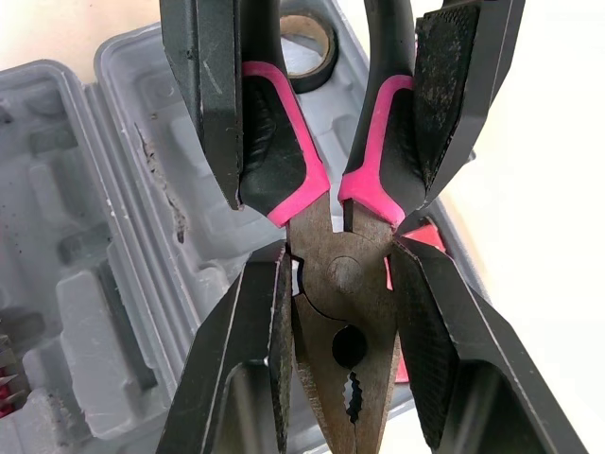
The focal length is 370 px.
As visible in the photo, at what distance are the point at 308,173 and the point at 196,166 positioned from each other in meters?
0.102

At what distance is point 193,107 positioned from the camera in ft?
0.248

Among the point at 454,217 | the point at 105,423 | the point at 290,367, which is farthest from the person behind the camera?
the point at 454,217

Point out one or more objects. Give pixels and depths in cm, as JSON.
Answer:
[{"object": "black tape roll", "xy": [307, 43], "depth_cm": 18.5}]

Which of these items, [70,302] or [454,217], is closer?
[70,302]

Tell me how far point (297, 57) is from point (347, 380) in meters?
0.157

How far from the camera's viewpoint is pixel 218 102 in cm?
7.4

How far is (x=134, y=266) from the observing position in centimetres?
15.1

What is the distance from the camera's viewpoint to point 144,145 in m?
0.169

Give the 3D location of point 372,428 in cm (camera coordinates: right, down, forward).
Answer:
(1.6, 4.6, 8.6)

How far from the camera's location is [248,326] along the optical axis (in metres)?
0.062

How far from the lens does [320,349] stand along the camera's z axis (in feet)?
0.288

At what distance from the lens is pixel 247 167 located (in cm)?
8.9

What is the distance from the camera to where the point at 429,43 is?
9.1 cm

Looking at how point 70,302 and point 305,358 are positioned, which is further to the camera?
point 70,302

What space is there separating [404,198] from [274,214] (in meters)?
0.033

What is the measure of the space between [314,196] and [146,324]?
0.100 m

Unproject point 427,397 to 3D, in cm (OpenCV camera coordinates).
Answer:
(2.3, 3.1, 6.9)
